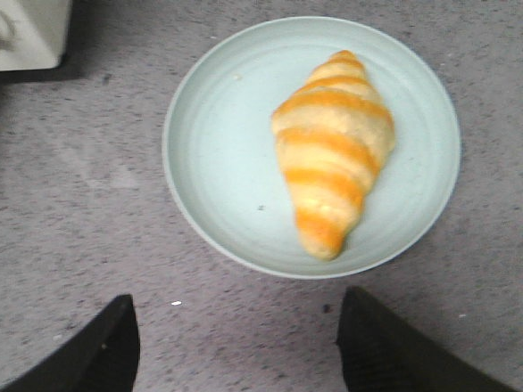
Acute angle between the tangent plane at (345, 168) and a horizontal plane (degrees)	20 deg
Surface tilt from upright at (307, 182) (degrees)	55 deg
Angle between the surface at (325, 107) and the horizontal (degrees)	11 deg
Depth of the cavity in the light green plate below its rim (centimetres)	2.4 cm
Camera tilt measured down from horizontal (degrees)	69 deg
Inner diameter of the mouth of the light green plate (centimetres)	19.3 cm
